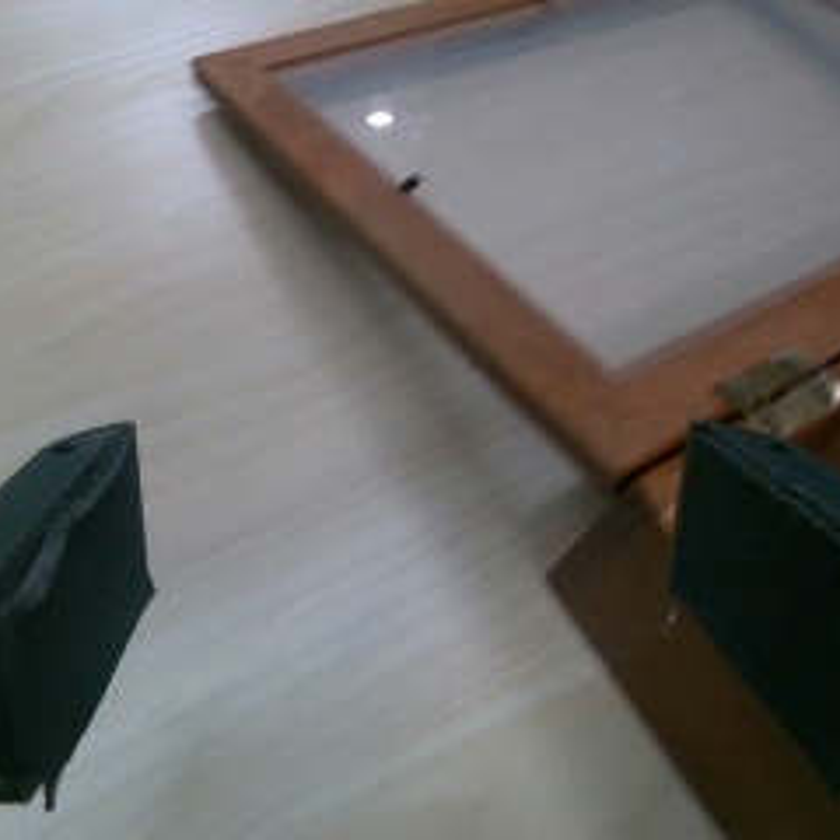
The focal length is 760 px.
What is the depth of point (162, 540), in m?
0.175
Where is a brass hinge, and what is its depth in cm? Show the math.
Location: (785, 393)
Opposite edges: (768, 362), (801, 428)
Span in the image = √((801 - 768)² + (428 - 362)²) = 74 px
Real span ≈ 1.5 cm
Depth = focal length × real span / span in the image = 760 × 1.5 / 74 = 15.4 cm
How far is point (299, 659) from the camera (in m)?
0.164
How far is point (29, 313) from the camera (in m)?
0.204
